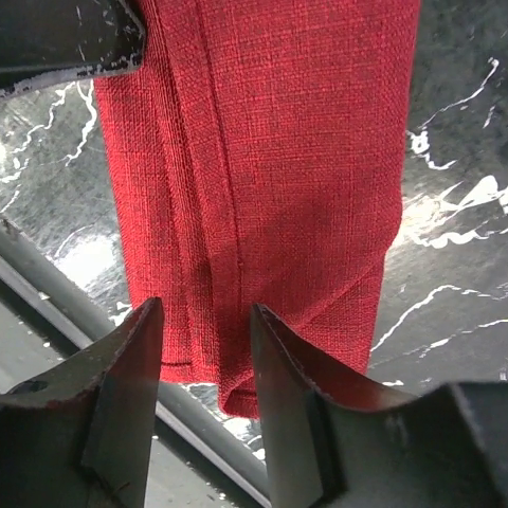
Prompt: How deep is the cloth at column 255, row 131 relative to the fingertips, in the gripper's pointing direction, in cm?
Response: 3.2

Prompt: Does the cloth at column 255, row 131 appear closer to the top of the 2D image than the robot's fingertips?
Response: yes

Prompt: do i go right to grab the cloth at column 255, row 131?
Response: yes

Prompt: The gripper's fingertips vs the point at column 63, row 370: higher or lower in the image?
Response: higher

